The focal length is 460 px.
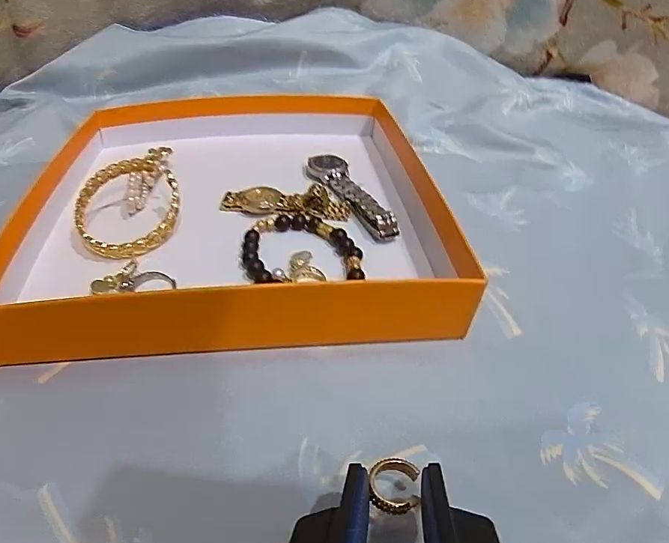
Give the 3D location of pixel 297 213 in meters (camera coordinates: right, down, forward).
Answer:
(-0.020, -0.031, 0.244)

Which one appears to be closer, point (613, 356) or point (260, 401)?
point (260, 401)

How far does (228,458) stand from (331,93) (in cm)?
29.1

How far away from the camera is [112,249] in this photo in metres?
0.205

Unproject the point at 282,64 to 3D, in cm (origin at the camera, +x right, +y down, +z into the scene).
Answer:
(-4.7, -17.7, 36.2)

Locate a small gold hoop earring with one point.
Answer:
(391, 508)

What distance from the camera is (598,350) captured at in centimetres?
18.4

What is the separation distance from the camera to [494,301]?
0.204 metres

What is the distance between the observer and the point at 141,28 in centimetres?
38.9

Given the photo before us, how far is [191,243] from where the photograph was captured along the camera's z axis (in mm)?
221

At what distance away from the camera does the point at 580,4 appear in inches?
15.38

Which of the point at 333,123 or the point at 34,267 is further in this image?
the point at 333,123

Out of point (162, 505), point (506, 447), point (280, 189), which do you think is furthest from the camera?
point (280, 189)

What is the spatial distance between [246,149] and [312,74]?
106 mm

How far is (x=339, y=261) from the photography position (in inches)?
8.53

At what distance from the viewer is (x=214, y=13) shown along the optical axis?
1.286 ft

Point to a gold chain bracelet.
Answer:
(126, 208)

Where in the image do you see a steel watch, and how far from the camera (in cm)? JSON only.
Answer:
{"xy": [351, 193], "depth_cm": 25.4}

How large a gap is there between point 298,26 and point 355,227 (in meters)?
0.233

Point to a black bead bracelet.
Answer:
(303, 253)

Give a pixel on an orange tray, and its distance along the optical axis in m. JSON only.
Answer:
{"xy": [220, 320], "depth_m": 0.158}

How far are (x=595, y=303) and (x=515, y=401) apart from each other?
91 mm
